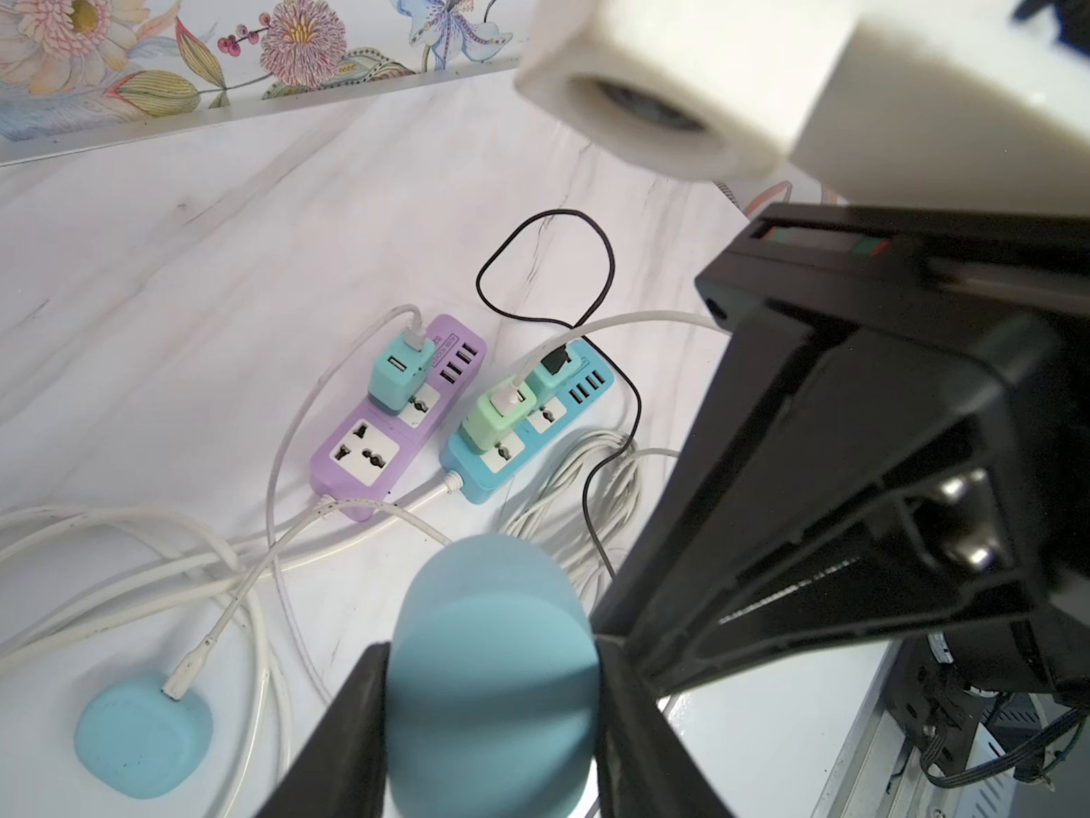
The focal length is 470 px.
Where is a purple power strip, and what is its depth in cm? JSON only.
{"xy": [361, 459], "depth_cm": 30.7}
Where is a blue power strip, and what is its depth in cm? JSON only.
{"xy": [491, 468], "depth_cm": 33.1}
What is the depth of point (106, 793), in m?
0.229
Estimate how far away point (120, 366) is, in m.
0.317
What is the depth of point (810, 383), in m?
0.082
